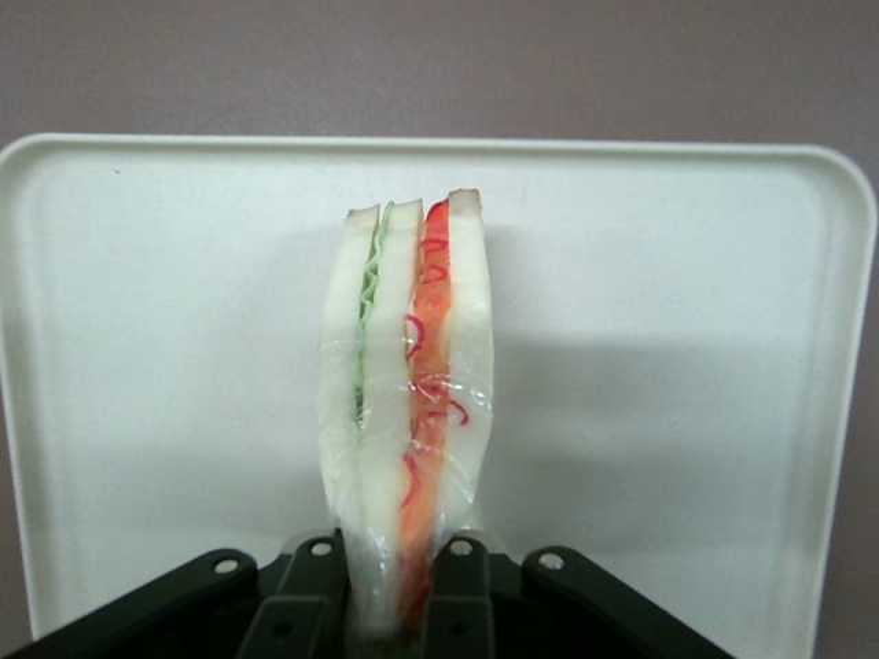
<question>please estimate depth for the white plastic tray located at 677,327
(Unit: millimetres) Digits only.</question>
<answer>239</answer>
